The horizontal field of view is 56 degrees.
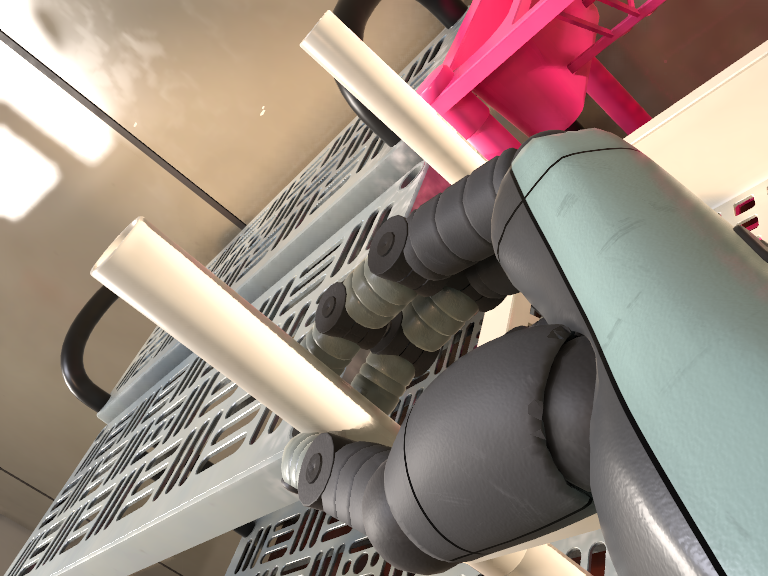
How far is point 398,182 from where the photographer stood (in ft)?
1.471

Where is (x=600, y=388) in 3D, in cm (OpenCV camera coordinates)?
(2.7, 1.3, 9.0)

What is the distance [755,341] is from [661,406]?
0.48 inches

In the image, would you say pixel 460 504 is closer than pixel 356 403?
Yes

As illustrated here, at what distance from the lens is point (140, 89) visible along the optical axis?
2.533 ft

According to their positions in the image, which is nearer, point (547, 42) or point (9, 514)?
point (547, 42)

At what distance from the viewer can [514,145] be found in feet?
1.325

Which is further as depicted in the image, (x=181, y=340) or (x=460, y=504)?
(x=181, y=340)

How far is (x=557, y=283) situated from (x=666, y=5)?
1.761ft

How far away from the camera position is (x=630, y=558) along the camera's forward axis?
0.083 m

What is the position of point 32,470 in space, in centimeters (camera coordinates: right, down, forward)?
(-80.1, 41.6, 164.0)

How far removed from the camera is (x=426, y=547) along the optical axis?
120 millimetres

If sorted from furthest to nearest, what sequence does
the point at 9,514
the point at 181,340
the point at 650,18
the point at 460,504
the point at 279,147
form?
1. the point at 9,514
2. the point at 279,147
3. the point at 650,18
4. the point at 181,340
5. the point at 460,504

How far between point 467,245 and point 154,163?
75.8 centimetres

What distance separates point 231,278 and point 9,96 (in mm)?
403

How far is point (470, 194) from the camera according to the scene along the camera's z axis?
0.151 m

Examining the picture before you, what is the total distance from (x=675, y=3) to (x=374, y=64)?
1.263ft

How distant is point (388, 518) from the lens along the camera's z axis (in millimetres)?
125

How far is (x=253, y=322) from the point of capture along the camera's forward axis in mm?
172

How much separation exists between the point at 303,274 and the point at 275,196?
0.343 m

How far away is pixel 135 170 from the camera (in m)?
0.861

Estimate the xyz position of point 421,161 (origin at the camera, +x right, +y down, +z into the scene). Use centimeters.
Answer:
(2.3, -7.7, 43.7)

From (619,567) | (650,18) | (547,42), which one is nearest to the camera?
(619,567)
